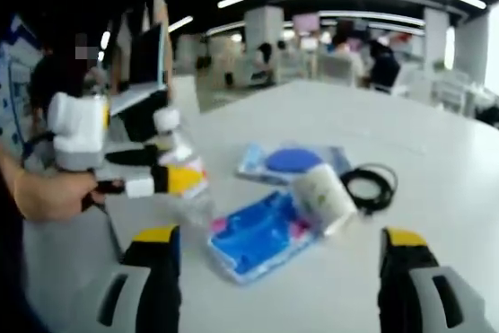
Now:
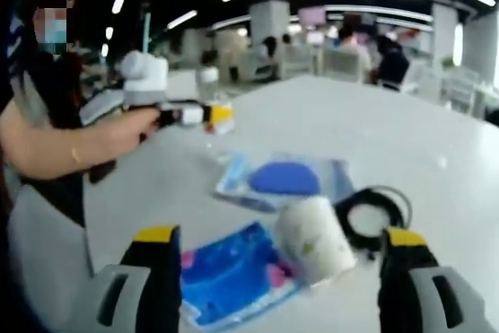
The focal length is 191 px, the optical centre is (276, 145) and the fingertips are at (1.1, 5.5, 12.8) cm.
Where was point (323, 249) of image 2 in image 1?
[333, 198]
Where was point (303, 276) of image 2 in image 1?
[319, 224]
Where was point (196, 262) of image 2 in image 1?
[228, 224]
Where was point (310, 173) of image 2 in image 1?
[314, 156]
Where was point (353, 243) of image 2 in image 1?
[353, 204]
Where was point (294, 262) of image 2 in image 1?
[311, 214]
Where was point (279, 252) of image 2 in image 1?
[297, 210]
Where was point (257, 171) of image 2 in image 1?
[270, 156]
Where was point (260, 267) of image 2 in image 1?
[282, 225]
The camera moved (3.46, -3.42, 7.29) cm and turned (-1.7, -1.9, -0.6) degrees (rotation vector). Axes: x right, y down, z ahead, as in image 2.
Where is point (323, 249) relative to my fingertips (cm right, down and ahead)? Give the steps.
Same point in image 1: (333, 198)
Lens distortion: too large to triangulate
Depth: about 15.1 cm
Right of the camera: about 4.3 cm
Down from the camera: about 9.4 cm
Offset = (right, down, depth) - fingertips = (4.3, 9.4, 15.1) - (1.1, 5.5, 12.8) = (3.2, 3.9, 2.3) cm
If I closed now, would that point be between the fingertips? no
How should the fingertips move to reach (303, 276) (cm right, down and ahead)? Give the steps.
Same point in image 1: (319, 224)
Lens distortion: too large to triangulate
Depth: about 15.3 cm
Right of the camera: about 2.7 cm
Down from the camera: about 12.7 cm
Offset = (right, down, depth) - fingertips = (2.7, 12.7, 15.3) - (1.1, 5.5, 12.8) = (1.6, 7.2, 2.5) cm
If I closed now, would that point be between the fingertips? no
